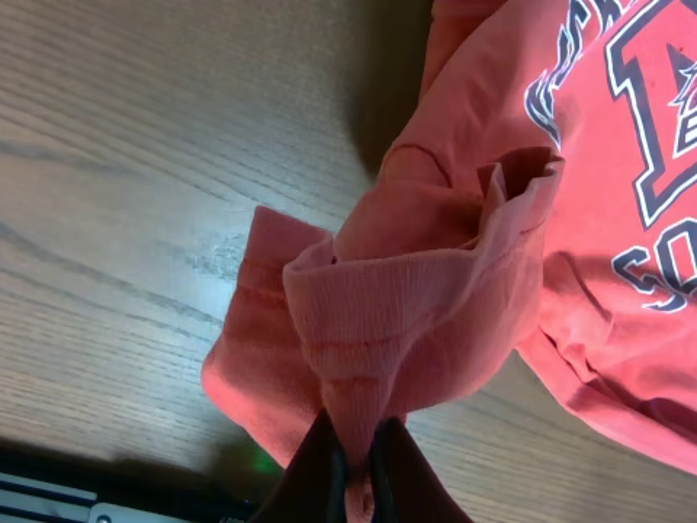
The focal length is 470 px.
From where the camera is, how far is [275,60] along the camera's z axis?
9.81 inches

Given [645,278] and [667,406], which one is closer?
[645,278]

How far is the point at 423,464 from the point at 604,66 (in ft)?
0.85

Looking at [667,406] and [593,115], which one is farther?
[667,406]

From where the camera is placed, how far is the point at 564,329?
29.3 centimetres

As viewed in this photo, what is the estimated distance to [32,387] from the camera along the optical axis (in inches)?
11.96

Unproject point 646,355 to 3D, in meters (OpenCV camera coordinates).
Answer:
(0.198, 0.062, 0.306)

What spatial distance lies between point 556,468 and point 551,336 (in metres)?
0.11

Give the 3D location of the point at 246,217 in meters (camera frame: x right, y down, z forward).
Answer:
(-0.059, -0.026, 0.274)

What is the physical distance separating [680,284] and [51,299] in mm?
390

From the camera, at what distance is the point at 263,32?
0.803 ft

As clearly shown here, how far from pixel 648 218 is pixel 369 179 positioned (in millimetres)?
170

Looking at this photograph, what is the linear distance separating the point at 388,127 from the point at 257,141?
2.86 inches

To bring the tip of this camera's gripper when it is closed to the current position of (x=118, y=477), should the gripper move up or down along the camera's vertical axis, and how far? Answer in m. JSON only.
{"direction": "down", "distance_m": 0.115}

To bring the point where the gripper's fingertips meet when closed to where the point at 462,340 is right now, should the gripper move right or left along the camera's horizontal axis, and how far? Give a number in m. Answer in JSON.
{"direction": "right", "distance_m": 0.026}

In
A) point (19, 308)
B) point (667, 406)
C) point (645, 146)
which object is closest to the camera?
point (645, 146)

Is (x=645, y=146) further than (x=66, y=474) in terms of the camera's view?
No

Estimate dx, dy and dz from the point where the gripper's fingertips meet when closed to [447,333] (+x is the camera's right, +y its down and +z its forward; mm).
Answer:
(22, -17, 15)

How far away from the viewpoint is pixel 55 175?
0.26 meters

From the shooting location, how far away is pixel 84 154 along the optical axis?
26.1 centimetres

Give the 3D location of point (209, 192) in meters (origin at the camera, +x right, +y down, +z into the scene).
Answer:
(-0.079, -0.039, 0.269)

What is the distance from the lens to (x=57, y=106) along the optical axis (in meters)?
0.25

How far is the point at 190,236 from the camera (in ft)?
0.91

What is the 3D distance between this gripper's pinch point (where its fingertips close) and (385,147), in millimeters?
196

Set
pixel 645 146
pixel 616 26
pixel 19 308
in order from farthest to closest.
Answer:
1. pixel 19 308
2. pixel 645 146
3. pixel 616 26

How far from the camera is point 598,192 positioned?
27.3cm

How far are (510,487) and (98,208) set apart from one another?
33.3 cm
